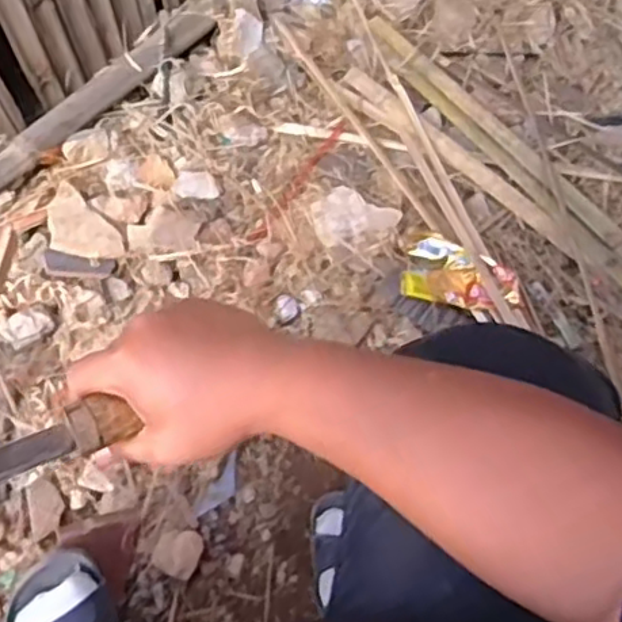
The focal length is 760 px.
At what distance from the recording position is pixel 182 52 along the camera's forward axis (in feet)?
3.45

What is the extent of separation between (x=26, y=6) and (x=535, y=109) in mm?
687

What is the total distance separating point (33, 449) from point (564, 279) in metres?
0.72

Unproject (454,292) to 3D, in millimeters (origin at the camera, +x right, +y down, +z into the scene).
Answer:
(175, -27, 946)

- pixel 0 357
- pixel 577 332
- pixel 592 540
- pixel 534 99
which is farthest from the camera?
pixel 534 99

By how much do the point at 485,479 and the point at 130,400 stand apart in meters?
0.20

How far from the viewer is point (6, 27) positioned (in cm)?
88.0

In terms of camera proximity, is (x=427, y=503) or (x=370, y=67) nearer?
(x=427, y=503)

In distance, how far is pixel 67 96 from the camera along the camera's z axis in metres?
0.99

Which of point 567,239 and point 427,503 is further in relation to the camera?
point 567,239

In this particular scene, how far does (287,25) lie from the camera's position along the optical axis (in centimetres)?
112.4

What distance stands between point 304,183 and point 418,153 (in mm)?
156

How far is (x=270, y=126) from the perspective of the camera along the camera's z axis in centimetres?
105.4

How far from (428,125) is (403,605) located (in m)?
0.72

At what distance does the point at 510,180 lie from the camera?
1005 millimetres

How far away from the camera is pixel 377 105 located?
105.3cm

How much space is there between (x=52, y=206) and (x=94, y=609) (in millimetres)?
455

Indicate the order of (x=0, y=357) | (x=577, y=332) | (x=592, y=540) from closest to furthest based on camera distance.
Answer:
(x=592, y=540) < (x=0, y=357) < (x=577, y=332)

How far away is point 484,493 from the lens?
0.40m

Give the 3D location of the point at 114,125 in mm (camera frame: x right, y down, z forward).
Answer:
(-263, -249, 994)

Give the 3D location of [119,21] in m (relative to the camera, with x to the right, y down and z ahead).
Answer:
(-0.267, -0.404, 1.016)

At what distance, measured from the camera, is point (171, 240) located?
0.95 meters

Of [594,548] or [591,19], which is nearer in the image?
[594,548]
